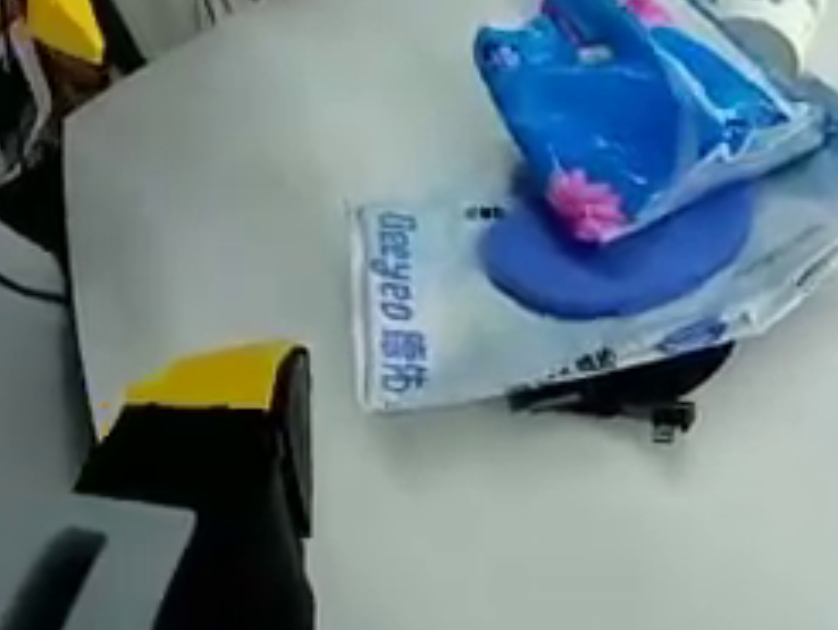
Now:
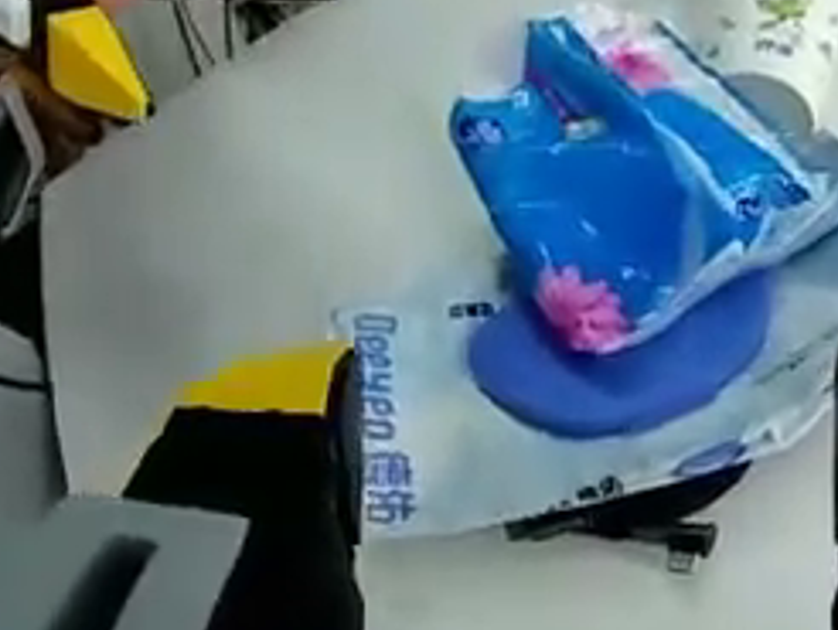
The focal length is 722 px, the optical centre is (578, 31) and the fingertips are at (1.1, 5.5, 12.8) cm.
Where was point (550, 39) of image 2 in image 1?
out of view
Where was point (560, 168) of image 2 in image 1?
[571, 87]
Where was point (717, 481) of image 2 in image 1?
[702, 361]
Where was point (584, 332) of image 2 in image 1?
[588, 222]
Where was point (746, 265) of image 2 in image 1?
[732, 174]
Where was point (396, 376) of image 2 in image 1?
[415, 267]
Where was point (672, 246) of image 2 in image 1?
[668, 155]
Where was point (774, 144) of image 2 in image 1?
[761, 77]
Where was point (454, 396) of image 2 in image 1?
[466, 286]
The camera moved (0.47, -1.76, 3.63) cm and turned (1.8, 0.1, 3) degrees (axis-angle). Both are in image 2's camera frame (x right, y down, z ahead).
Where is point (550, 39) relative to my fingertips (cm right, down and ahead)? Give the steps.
Match in image 1: out of view, so can't triangulate
Depth ≈ 27.6 cm
Right of the camera = (x − centre x) × depth ÷ focal length = (550 − 578) × 27.6 ÷ 722 = -1.1 cm
Down from the camera = (y − centre y) × depth ÷ focal length = (39 − 31) × 27.6 ÷ 722 = 0.3 cm
Offset = (right, down, depth) − fingertips = (-1.1, 0.3, 27.6) − (1.1, 5.5, 12.8) = (-2.2, -5.2, 14.8) cm
Between the fingers? no
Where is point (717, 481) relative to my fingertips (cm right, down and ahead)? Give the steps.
Match in image 1: (702, 361)
Lens distortion: too large to triangulate
Depth ≈ 18.5 cm
Right of the camera ≈ 4.2 cm
Down from the camera ≈ 13.7 cm
Offset = (right, down, depth) − fingertips = (4.2, 13.7, 18.5) − (1.1, 5.5, 12.8) = (3.1, 8.2, 5.7) cm
Between the fingers? no
